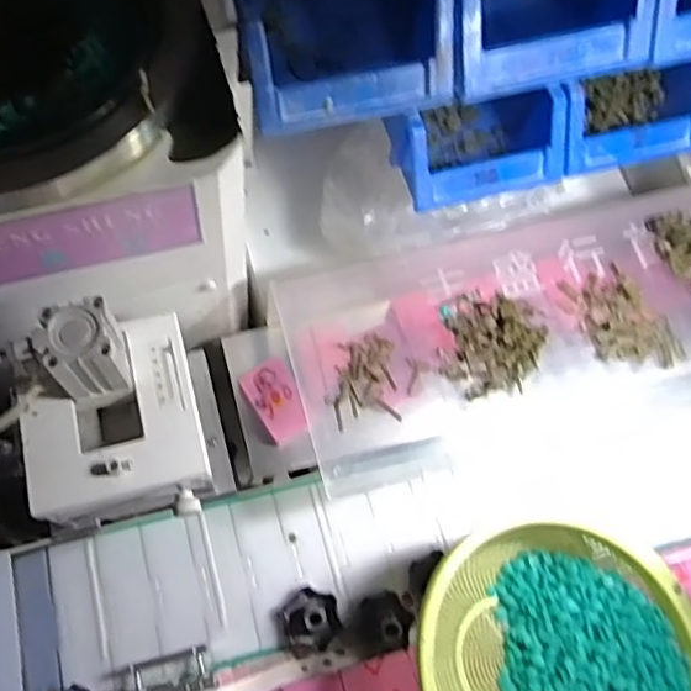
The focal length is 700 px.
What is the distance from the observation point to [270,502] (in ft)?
1.937

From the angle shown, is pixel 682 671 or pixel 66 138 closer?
pixel 66 138

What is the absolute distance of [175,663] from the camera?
54.1cm

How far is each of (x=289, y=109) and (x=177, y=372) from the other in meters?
0.215

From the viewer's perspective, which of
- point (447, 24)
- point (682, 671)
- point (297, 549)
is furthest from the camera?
point (297, 549)

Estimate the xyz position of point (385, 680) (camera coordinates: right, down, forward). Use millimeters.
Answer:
(26, 249, 548)

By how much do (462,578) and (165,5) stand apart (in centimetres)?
47.2

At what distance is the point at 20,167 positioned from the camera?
0.412m

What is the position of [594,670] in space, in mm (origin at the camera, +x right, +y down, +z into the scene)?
(167, 223, 528)

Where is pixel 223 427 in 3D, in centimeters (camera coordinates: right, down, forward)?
(-11.2, 7.4, 62.8)

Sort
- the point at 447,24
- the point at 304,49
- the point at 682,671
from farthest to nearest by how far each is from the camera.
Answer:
the point at 682,671
the point at 304,49
the point at 447,24

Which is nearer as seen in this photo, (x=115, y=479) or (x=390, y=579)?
(x=115, y=479)

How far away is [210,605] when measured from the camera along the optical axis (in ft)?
1.836

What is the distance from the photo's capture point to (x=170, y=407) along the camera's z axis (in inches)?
19.76

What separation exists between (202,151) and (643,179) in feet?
1.615

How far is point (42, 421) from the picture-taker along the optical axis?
48.5 cm

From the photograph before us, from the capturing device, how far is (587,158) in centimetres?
57.7

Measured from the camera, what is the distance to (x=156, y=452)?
49.1cm

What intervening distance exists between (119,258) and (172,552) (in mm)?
249

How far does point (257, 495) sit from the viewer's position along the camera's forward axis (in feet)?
1.938

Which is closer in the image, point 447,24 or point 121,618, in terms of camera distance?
point 447,24

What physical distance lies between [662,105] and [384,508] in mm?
407

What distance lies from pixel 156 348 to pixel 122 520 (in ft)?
0.563
